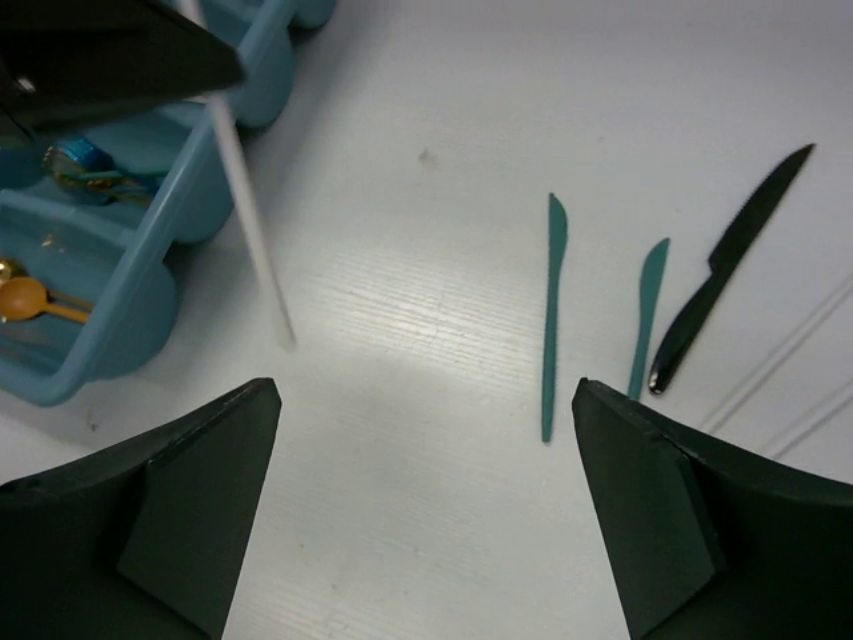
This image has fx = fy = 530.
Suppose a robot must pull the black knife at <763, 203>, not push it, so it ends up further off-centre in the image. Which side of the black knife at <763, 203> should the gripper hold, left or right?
Right
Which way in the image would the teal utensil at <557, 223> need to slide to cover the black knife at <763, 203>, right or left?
Right
